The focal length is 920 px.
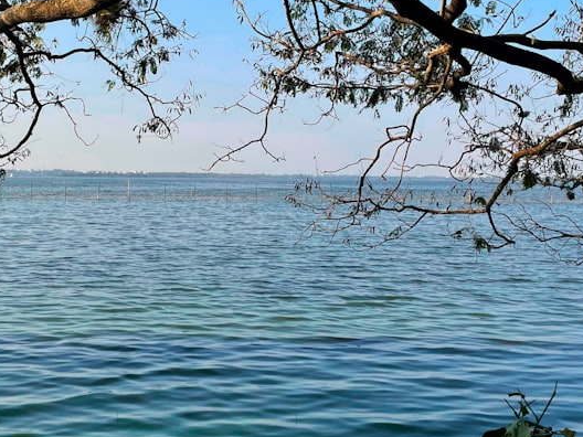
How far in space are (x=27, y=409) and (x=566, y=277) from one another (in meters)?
16.0

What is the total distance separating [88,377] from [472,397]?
4216mm

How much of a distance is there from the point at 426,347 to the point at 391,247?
1722 cm

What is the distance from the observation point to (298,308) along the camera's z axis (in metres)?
16.3

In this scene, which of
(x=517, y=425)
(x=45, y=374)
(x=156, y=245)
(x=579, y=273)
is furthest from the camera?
(x=156, y=245)

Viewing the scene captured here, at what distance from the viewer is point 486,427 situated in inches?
344

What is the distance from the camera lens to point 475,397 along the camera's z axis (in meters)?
9.90

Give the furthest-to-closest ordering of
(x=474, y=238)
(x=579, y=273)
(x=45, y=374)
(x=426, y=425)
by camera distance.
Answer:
(x=579, y=273)
(x=45, y=374)
(x=426, y=425)
(x=474, y=238)

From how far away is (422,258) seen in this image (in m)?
26.1

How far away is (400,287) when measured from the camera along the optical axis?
19463 mm

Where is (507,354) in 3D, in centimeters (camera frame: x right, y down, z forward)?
(278, 176, 1229)

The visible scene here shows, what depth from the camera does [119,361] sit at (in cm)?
1141

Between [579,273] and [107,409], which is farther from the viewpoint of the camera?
[579,273]

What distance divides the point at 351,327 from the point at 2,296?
687 centimetres

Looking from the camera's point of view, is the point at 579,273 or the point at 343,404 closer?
the point at 343,404

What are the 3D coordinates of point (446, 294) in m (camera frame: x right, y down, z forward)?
(3.05, 1.48, 18.58)

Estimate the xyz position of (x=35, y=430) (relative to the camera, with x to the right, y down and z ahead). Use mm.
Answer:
(-2330, 1936, 8386)

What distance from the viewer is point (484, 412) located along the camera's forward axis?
9.32 m

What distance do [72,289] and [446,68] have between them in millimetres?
13872

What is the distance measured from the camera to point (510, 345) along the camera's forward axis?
13.0 meters

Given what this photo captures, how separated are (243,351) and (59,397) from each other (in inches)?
126

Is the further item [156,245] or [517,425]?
[156,245]

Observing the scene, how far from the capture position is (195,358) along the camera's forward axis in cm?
1171
